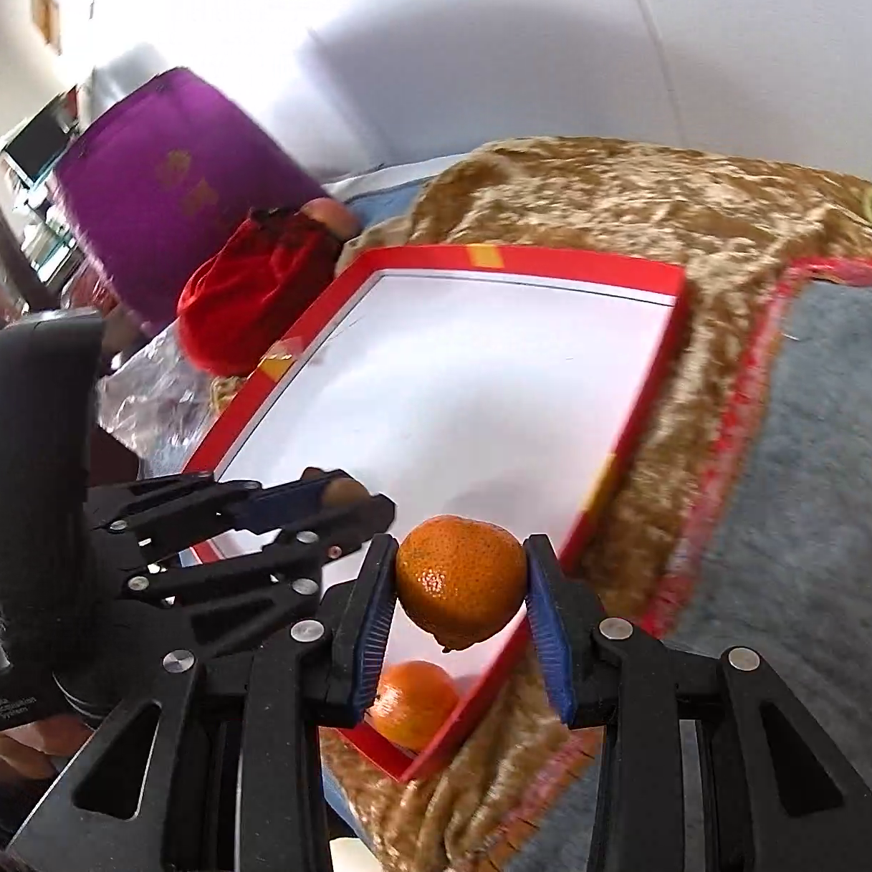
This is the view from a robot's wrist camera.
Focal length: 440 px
> Would the purple bag at [165, 175] sit on the right once the photo is rotated through 180 degrees?
Yes.
> Would the purple bag at [165, 175] be cut away before the middle if you cropped the photo bit by bit from its right side?
No.
